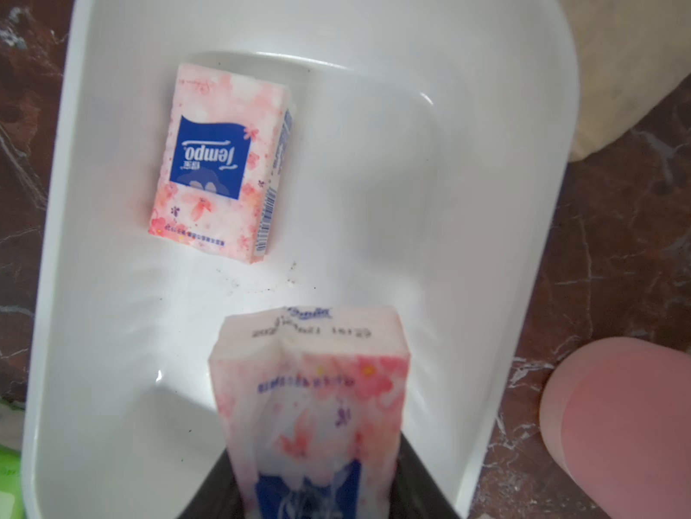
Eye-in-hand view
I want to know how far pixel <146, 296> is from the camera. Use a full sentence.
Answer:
Measured from the camera, pixel <146, 296> is 140 millimeters away.
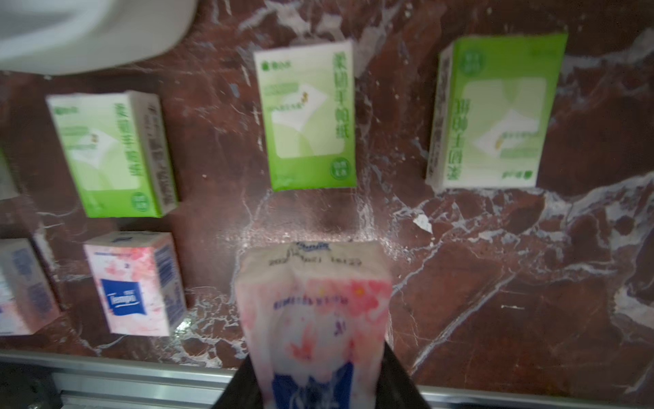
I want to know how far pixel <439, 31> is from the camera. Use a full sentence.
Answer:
Measured from the camera, pixel <439, 31> is 138 millimeters away.
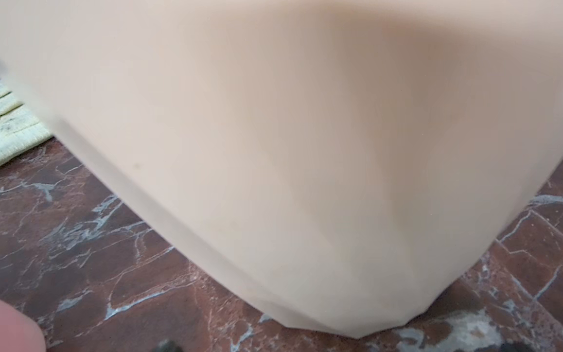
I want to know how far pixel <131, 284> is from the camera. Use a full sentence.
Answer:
Measured from the camera, pixel <131, 284> is 216 millimeters away.
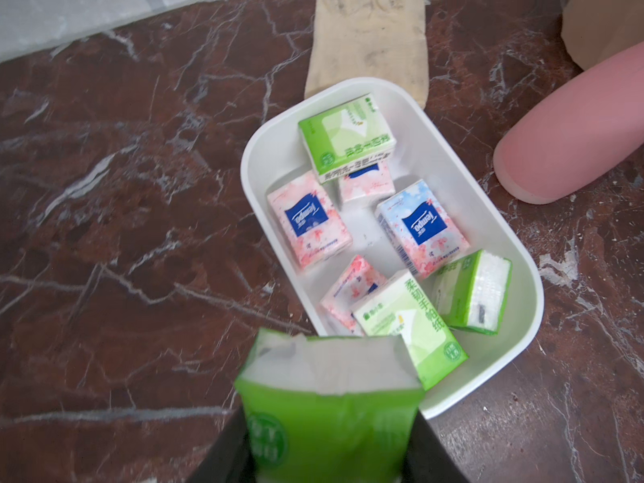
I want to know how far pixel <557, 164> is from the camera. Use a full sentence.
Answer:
Measured from the camera, pixel <557, 164> is 229 millimeters away.
